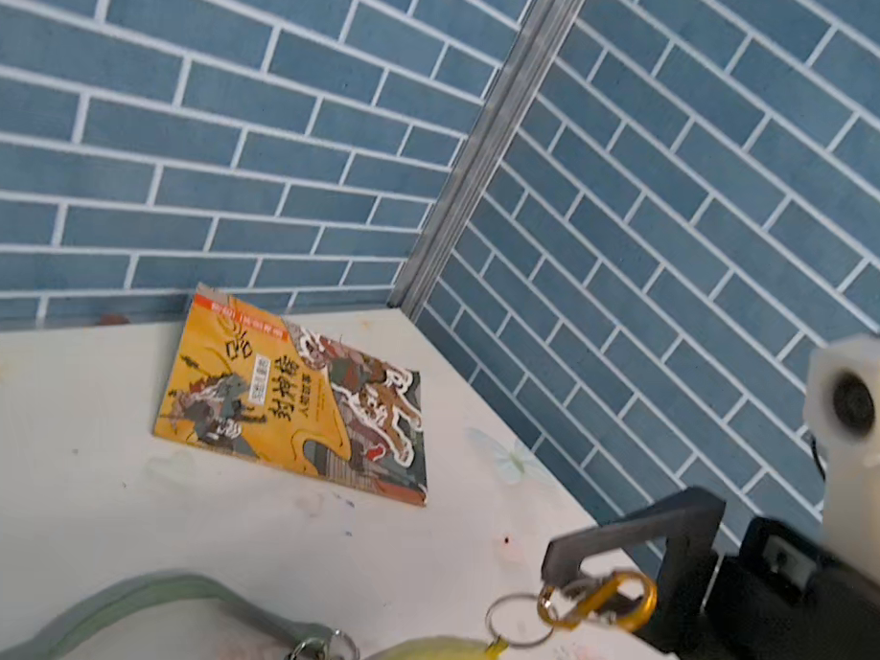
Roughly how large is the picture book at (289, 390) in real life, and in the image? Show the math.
Physical size ≈ 22.4 cm
Endpoints: (173, 359), (422, 426)
Size in the image = √((422 - 173)² + (426 - 359)²) = 258 px
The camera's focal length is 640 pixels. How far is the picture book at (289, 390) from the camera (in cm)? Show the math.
Depth = focal length · physical size / size in the image = 640 · 22.4 / 258 = 55.6 cm
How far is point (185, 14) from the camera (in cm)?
44.9
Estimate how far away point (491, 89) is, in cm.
73.3
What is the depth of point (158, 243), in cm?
55.3
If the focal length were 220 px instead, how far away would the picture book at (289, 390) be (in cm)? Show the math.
Depth = focal length · physical size / size in the image = 220 · 22.4 / 258 = 19.1 cm
